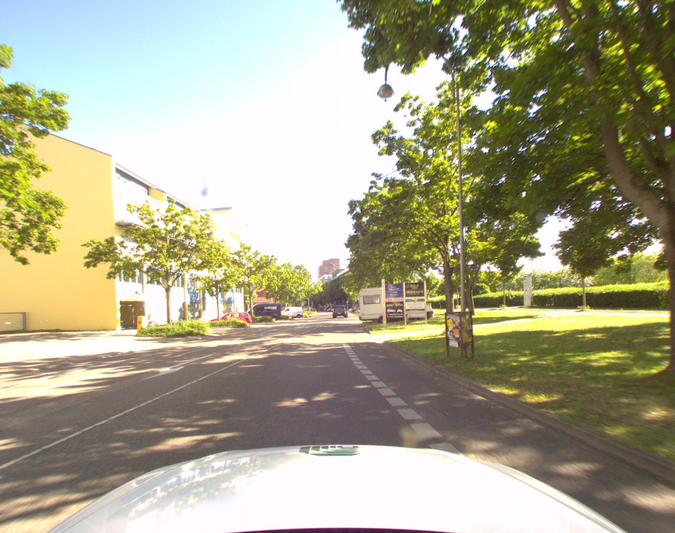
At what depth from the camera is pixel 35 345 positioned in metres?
18.3

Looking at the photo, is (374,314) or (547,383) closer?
(547,383)

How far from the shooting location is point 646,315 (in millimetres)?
20370

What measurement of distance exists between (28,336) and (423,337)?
27.4 metres

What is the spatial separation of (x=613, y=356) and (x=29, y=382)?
14753mm

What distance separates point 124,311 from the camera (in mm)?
33257

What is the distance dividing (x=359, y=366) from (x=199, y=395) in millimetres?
4308

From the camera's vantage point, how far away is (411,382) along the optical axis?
726cm

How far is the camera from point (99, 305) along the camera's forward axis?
29.4 m

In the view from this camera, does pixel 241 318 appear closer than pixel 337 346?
No

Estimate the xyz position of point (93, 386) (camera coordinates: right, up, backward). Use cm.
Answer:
(-560, -270, -787)

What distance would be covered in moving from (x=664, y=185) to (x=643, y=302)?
27.3m

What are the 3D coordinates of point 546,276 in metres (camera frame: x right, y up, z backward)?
(34.53, -1.87, -61.91)

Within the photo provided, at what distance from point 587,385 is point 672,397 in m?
1.06

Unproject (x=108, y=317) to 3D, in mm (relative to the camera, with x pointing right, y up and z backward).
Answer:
(-19110, -4215, -29209)

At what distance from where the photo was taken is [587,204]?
34.3ft

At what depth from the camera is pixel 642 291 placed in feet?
90.3

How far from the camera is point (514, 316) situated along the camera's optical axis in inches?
1037

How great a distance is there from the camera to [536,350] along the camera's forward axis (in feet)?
34.3

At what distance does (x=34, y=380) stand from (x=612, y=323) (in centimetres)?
2301

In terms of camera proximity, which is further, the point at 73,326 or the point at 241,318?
the point at 241,318

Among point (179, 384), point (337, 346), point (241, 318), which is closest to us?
point (179, 384)

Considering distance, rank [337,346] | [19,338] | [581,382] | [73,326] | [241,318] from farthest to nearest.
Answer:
[241,318] > [73,326] > [19,338] > [337,346] > [581,382]
